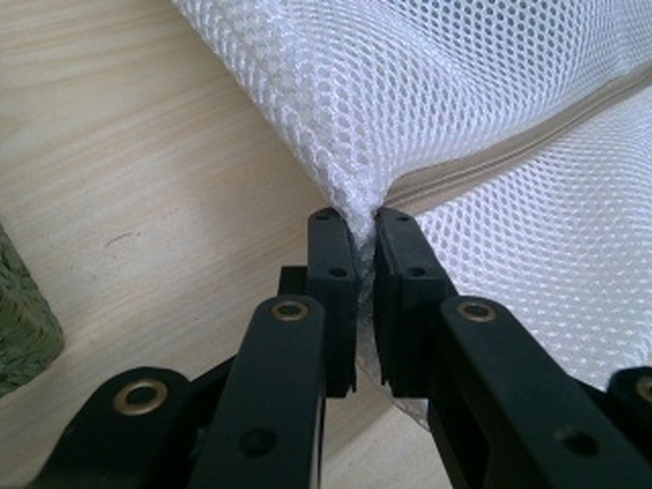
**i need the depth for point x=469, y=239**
16.4 cm

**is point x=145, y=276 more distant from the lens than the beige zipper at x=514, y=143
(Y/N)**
N

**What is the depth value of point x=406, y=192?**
16.7 cm

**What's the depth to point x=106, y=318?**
14.0 cm

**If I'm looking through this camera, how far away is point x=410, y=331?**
8.1 cm

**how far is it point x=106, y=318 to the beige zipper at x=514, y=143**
17.4 cm

